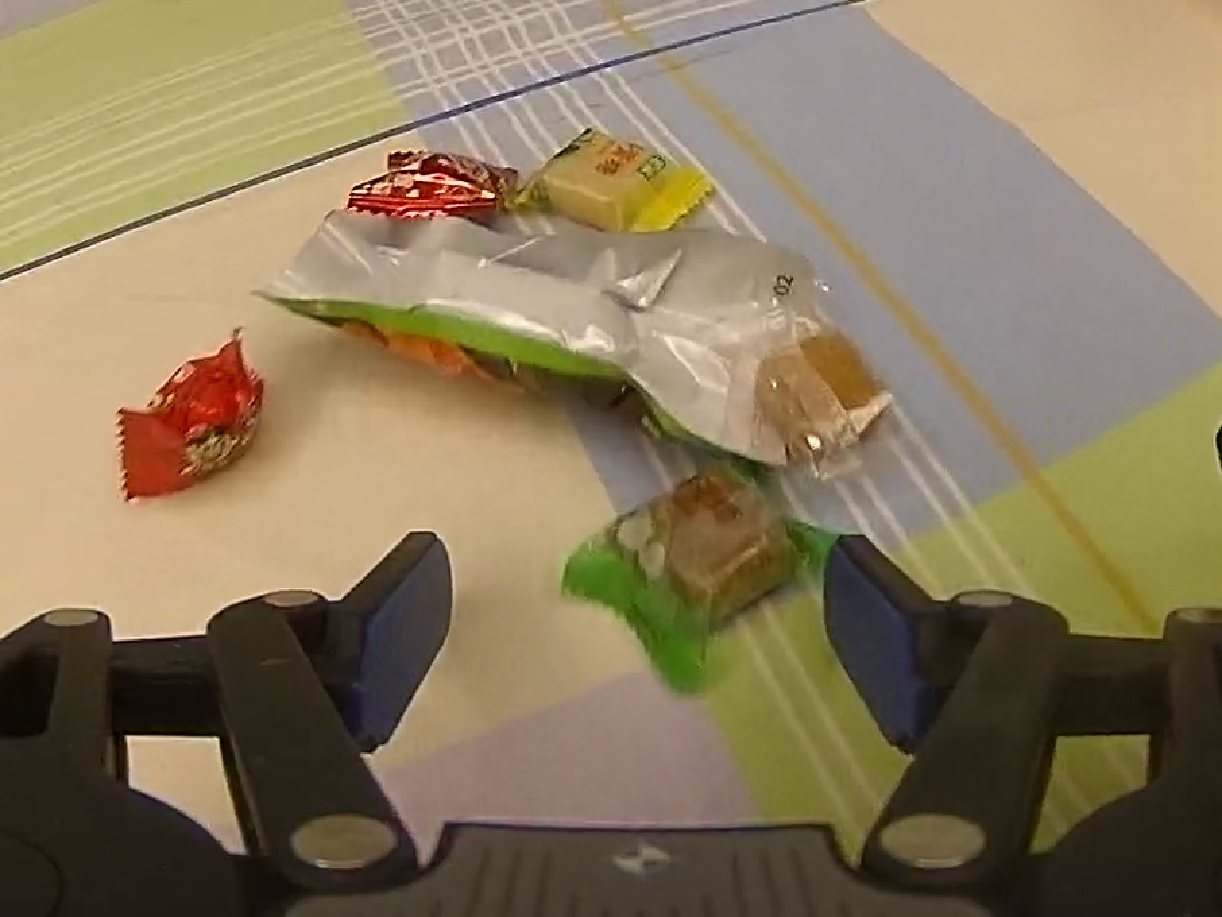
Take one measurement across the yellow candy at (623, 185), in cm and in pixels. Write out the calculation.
True span ≈ 4.1 cm
Endpoints: (540, 168), (707, 202)
Span in the image = √((707 - 540)² + (202 - 168)²) = 170 px
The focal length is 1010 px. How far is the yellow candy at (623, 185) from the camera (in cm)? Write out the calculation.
Distance from the camera = focal length × true span / span in the image = 1010 × 4.1 / 170 = 24.4 cm
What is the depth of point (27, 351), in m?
0.22
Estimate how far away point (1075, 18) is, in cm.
30.5
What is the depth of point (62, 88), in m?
0.31
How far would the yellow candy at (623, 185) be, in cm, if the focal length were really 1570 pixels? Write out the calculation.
Distance from the camera = focal length × true span / span in the image = 1570 × 4.1 / 170 = 37.9 cm
